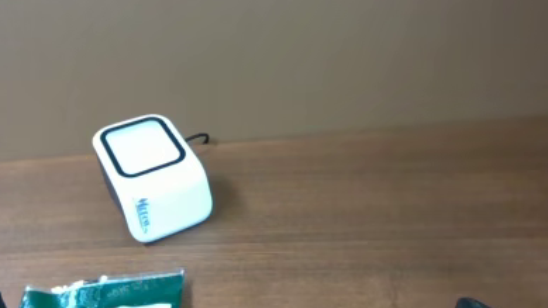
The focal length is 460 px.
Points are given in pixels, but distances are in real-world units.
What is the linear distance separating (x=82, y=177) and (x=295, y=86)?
304 mm

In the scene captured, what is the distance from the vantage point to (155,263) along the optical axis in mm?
409

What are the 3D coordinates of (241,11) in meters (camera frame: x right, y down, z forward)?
(-0.041, -0.175, 0.560)

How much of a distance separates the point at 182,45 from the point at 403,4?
0.899 feet

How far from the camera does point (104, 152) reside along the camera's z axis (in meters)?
0.451

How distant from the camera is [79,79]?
59.6 centimetres

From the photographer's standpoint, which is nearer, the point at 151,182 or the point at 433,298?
the point at 433,298

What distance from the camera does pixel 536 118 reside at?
62.0 cm

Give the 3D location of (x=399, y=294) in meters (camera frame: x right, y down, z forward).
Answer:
(0.094, 0.107, 0.357)

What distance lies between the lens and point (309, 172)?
0.541 meters

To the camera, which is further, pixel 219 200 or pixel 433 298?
pixel 219 200

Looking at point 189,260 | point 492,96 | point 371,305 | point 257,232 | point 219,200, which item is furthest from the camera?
point 492,96

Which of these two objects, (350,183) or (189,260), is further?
(350,183)

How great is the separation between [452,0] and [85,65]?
1.530 ft

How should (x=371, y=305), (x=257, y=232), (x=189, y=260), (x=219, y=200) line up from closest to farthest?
(x=371, y=305) < (x=189, y=260) < (x=257, y=232) < (x=219, y=200)

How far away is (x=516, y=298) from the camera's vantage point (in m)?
0.347

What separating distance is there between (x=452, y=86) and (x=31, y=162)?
59.0cm

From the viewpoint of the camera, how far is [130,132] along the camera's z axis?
47.6cm

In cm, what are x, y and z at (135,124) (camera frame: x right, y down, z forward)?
(-15.1, -3.2, 48.7)

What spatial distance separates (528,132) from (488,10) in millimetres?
156

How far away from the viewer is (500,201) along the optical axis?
45.9 cm

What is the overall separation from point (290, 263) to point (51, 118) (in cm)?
42.6

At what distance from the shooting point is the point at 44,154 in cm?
64.8
